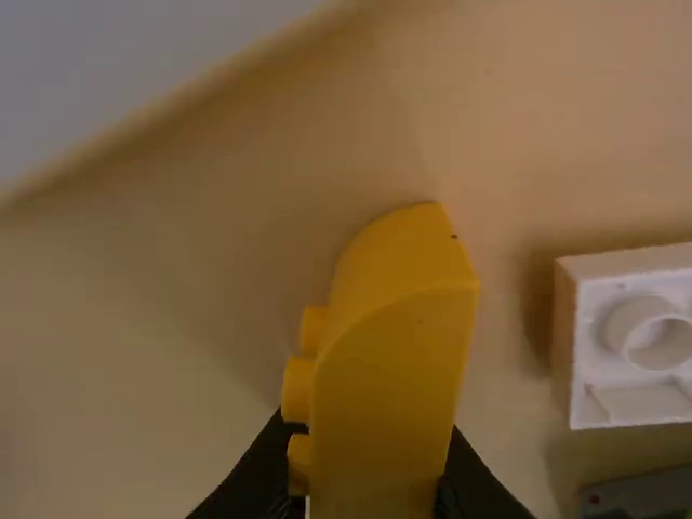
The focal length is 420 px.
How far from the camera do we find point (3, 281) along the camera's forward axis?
93 millimetres

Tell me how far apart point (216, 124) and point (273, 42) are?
0.68 inches

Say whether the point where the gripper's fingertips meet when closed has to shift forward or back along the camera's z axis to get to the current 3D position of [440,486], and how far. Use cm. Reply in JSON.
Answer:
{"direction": "back", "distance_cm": 3.4}

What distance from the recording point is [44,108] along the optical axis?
0.079 m

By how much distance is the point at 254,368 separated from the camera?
98mm

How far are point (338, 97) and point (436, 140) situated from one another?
1.8cm

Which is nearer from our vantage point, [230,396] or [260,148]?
[260,148]

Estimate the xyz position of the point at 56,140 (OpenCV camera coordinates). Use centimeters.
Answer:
(-5.6, -2.3, 7.9)

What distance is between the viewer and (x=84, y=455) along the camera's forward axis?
0.117m

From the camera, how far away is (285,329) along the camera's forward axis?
0.303 ft

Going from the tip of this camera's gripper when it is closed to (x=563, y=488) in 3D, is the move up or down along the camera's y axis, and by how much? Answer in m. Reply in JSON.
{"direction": "down", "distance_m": 0.023}

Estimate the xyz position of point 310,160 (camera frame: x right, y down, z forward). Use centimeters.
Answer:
(-0.8, -1.9, 7.6)

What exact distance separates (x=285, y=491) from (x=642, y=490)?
0.298ft

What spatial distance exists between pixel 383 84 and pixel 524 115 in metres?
0.024

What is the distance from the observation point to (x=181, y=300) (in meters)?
0.091

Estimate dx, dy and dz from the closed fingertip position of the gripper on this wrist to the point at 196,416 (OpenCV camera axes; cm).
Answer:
(-4.1, 0.4, 1.2)

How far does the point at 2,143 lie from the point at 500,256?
0.098 metres

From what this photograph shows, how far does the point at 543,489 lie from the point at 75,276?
12.3 centimetres

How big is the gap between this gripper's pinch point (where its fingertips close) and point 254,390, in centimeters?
2.6

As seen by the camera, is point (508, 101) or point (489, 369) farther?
point (489, 369)

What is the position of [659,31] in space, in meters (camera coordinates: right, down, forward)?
(0.046, -0.035, 0.063)

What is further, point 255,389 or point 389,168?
point 255,389

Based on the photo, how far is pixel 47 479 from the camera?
0.123 m

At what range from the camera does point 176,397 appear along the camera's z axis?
0.104 m

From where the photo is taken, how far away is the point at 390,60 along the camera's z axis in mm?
68
